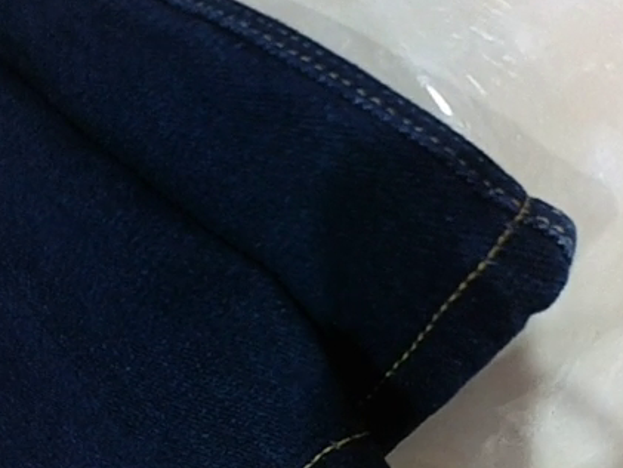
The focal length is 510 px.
Need depth of the spot at pixel (435, 283) from the camera. Use a full sentence.
Relative to the camera, the spot at pixel (435, 283) sits at a depth of 9.1 cm.
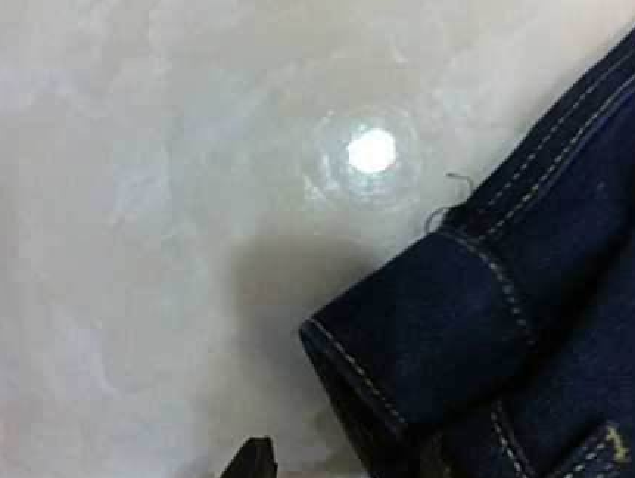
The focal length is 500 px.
Need depth of the spot at pixel (258, 112) from the camera. Use a full sentence.
Relative to the camera, the spot at pixel (258, 112) sits at a depth of 12.4 cm.
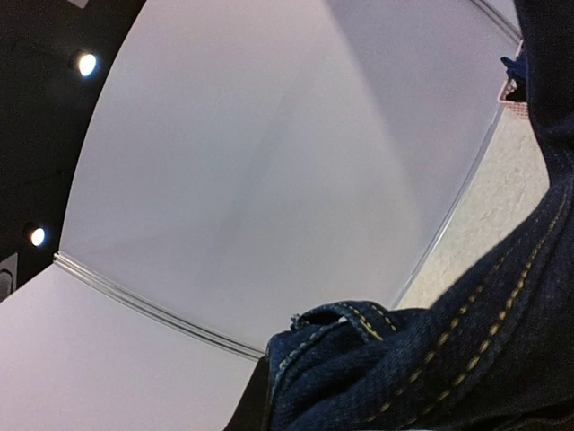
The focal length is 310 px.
Need depth of the spot at pixel (208, 392) from the camera. Use a full sentence.
Relative to the camera, the spot at pixel (208, 392) sits at a depth of 62.1 cm.
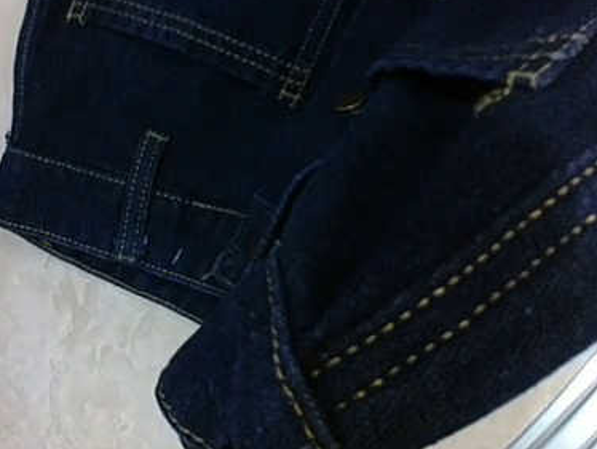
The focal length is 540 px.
Need depth of the spot at pixel (107, 133) from the camera. Use a full sentence.
Relative to the camera, the spot at pixel (107, 133) sits at a depth of 24.9 cm.
